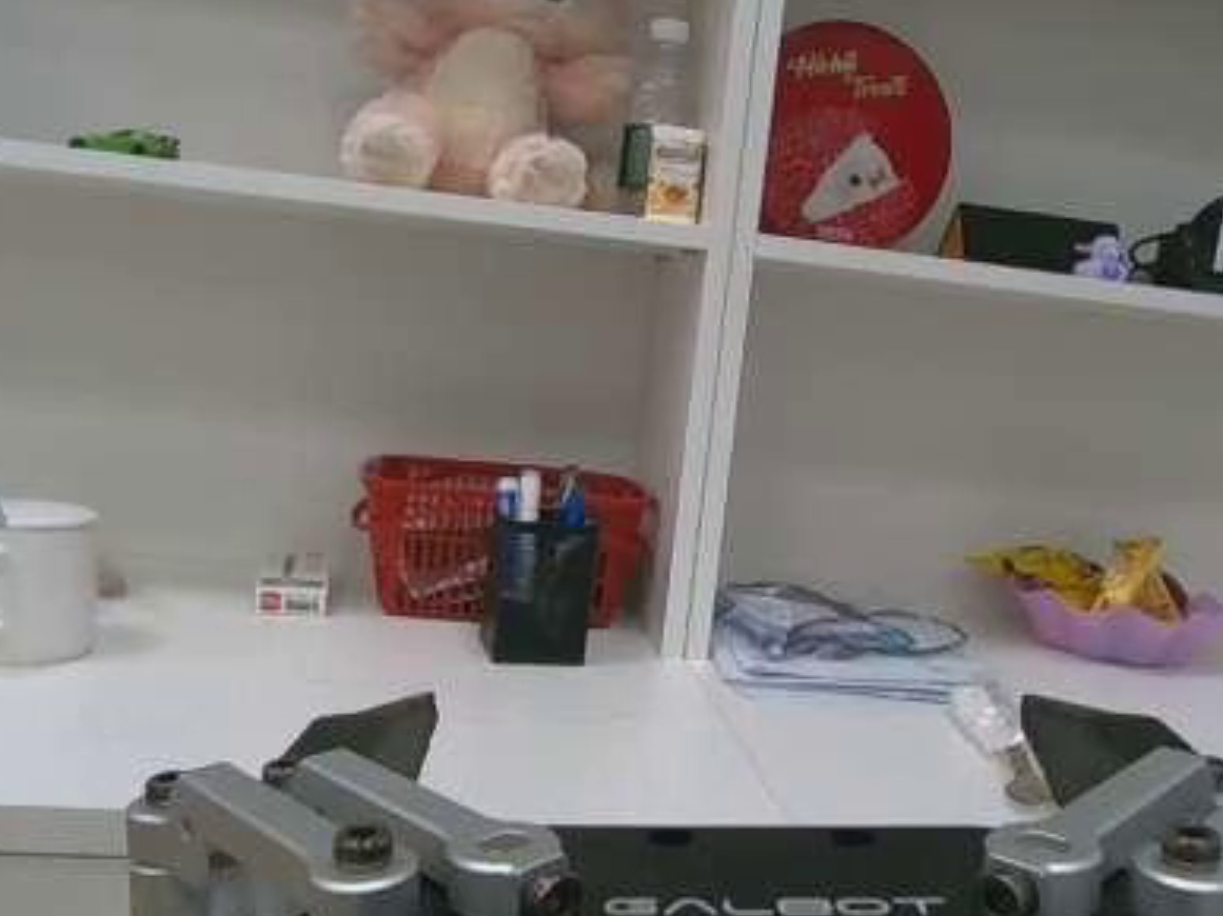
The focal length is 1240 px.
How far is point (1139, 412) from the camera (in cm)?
130.7
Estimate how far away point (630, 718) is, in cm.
83.9
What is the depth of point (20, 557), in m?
0.789
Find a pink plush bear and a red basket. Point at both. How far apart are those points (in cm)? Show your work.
Pink plush bear: at (500, 55), depth: about 103.8 cm
Red basket: at (428, 506), depth: about 101.3 cm
Difference in the image plane: about 38.2 cm
Depth difference = 103.8 - 101.3 = 2.5 cm
Straight-line distance = sqrt(difference in the image plane^2 + depth difference^2) = sqrt(38.2^2 + 2.5^2) = 38.3 cm
